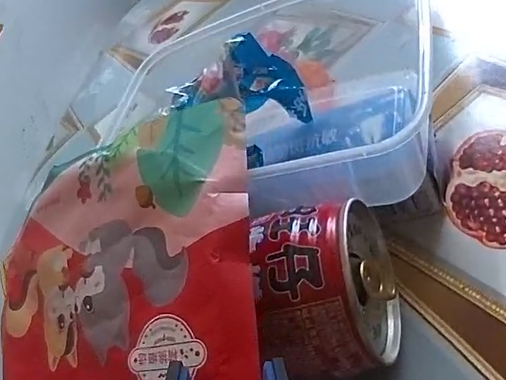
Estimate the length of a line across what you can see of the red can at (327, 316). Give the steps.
True size ≈ 5.6 cm
Edges: (313, 206), (336, 377)
Apparent size = sqrt((336 - 313)^2 + (377 - 206)^2) = 173 px
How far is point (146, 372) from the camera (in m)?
0.137
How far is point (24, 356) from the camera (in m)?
0.170
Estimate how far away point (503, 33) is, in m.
0.213
